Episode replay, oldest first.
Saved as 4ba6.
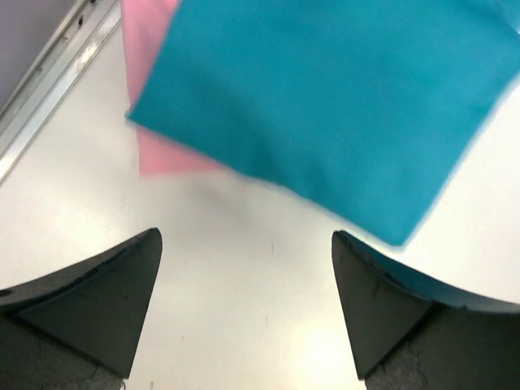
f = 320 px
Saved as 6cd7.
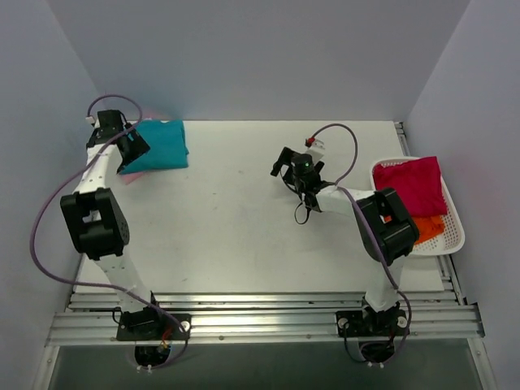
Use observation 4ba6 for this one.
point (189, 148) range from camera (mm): 232
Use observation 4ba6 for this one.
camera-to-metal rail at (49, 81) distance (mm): 229
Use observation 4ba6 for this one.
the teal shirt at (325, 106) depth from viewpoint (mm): 237
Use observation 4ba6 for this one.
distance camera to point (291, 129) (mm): 237
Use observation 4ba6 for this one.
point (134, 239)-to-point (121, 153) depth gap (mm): 118
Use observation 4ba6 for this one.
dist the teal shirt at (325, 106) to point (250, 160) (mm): 69
